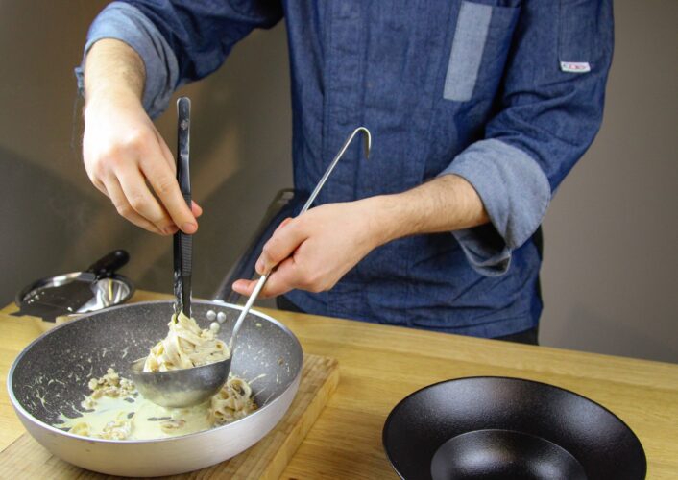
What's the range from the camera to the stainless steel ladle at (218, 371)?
106.9 cm
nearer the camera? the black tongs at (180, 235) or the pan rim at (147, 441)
the pan rim
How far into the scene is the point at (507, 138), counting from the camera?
136.9 cm
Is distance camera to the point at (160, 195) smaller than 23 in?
no
